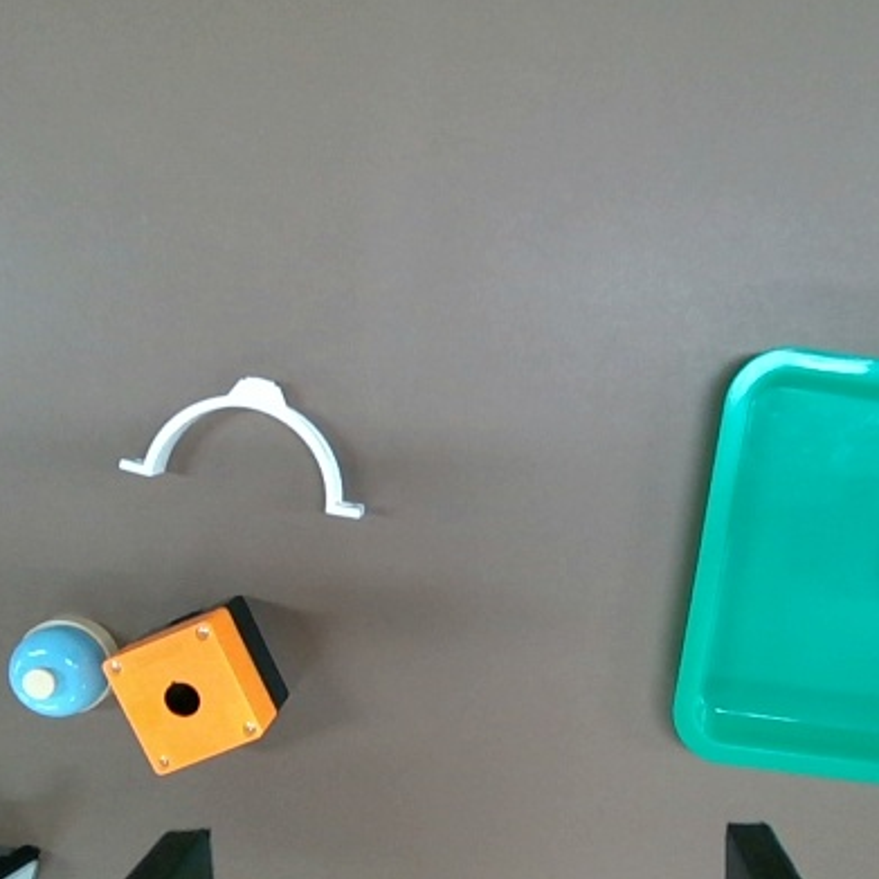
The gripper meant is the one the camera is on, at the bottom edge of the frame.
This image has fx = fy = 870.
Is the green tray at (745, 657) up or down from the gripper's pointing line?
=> down
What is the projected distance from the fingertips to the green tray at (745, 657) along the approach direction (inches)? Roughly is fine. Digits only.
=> 16
